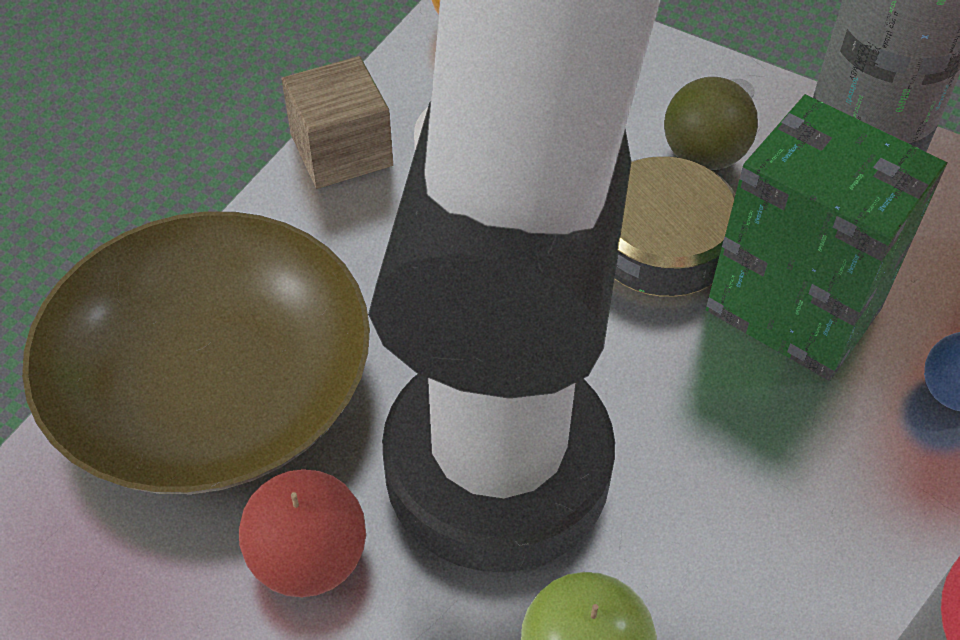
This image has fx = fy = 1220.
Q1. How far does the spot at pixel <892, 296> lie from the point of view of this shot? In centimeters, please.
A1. 70.6

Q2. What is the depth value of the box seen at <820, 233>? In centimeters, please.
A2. 60.0

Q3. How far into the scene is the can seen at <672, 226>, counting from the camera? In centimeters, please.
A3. 69.1

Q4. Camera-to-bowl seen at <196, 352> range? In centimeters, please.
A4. 67.5

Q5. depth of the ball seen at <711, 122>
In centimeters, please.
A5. 72.1

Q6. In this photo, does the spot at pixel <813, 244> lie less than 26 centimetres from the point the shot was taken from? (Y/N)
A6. N

